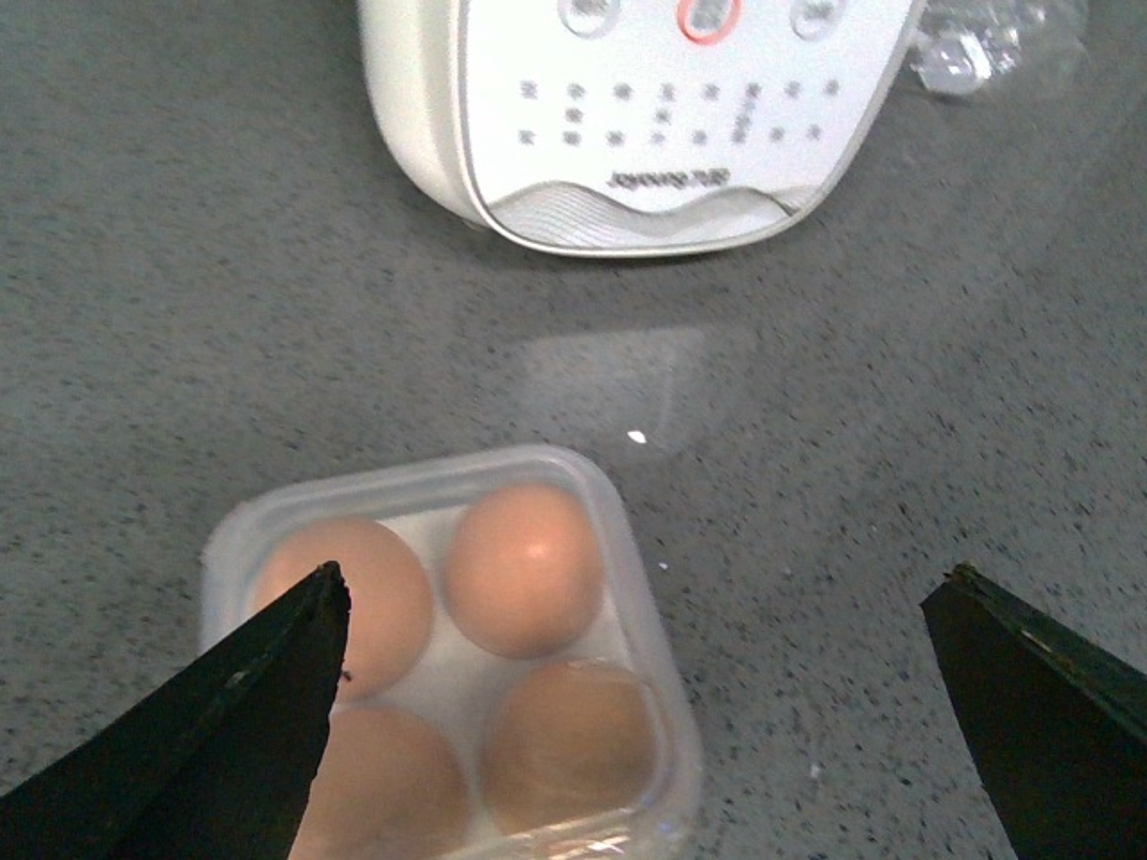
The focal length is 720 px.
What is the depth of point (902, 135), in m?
0.405
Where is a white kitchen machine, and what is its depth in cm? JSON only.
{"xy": [583, 126], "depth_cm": 23.5}
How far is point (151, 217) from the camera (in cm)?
30.1
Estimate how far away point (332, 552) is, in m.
0.158
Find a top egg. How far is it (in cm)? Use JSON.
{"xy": [524, 559], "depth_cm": 16.7}
